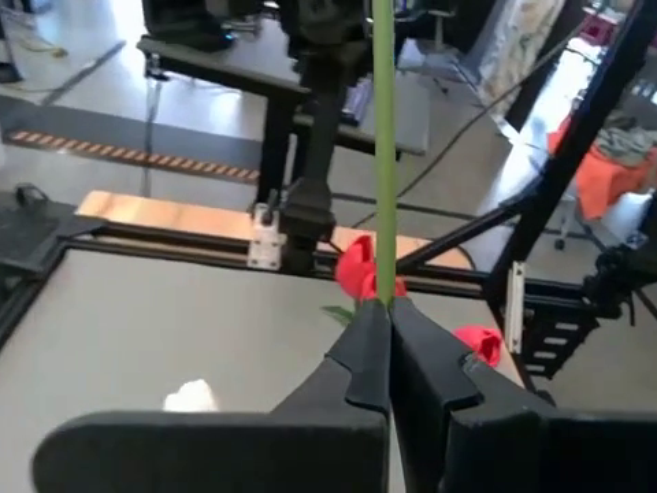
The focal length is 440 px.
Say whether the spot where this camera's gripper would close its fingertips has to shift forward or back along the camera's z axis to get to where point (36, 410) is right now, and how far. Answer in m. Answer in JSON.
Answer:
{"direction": "forward", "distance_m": 0.388}

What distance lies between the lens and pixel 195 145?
2697 millimetres

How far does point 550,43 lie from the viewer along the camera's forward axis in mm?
3629

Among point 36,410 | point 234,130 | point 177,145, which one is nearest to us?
point 36,410

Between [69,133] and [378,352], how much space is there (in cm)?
291.5

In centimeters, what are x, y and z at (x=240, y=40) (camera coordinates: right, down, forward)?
(-25.0, -58.4, 126.8)

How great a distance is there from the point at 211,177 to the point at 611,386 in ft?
7.191

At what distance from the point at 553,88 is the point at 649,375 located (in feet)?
8.889

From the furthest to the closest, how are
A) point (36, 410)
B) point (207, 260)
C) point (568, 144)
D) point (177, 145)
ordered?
point (177, 145) > point (207, 260) > point (568, 144) > point (36, 410)

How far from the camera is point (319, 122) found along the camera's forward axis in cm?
63.6

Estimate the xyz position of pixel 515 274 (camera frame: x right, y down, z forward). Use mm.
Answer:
(318, 48, 743)

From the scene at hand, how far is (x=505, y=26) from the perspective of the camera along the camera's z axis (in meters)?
4.292

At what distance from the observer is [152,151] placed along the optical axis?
254.6 cm

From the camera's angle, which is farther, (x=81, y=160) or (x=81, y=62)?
(x=81, y=62)

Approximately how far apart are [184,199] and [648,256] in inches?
78.82

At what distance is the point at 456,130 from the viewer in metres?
3.814

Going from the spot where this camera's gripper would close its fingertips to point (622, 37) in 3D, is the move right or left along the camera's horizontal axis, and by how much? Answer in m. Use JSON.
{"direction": "right", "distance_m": 0.351}

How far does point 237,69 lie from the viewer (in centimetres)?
109.6

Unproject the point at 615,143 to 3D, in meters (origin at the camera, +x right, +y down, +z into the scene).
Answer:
(1.618, -0.583, 2.432)

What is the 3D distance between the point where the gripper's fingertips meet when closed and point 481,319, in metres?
0.691

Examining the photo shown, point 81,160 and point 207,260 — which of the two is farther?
point 81,160

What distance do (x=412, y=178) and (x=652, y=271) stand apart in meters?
2.232

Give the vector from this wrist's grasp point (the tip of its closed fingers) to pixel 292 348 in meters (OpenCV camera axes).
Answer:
(-0.065, 0.124, 0.518)

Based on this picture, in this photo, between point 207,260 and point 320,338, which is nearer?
point 320,338

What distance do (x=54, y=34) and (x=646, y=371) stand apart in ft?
14.969

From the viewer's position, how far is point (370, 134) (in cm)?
113.1

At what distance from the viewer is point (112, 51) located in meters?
3.570
